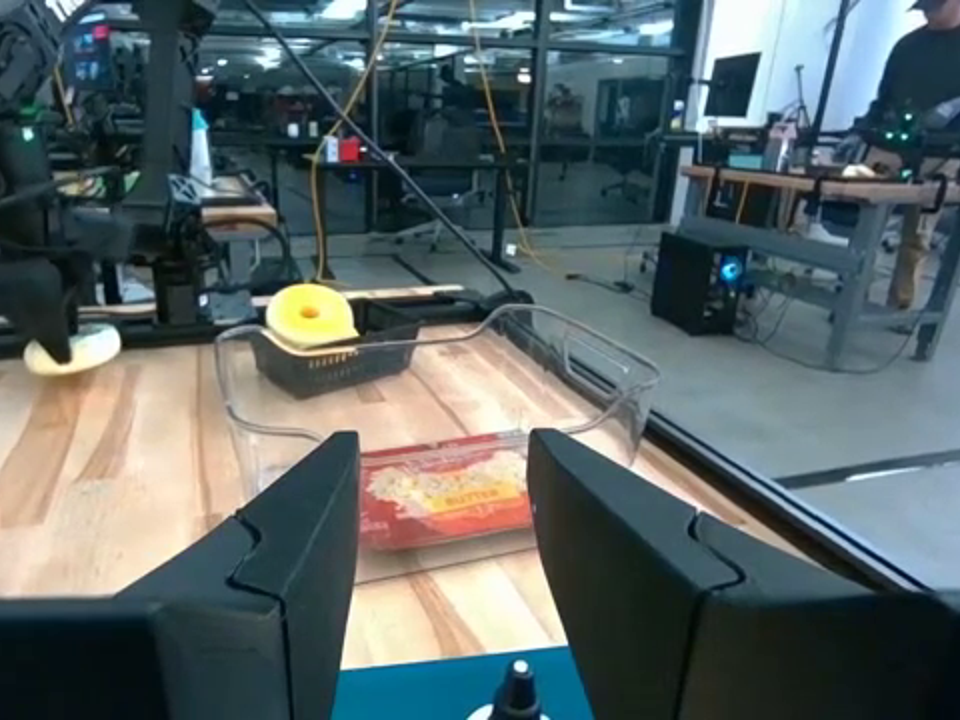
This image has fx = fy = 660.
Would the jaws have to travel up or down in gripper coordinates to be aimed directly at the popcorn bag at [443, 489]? Down
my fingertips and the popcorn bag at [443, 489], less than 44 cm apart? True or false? True
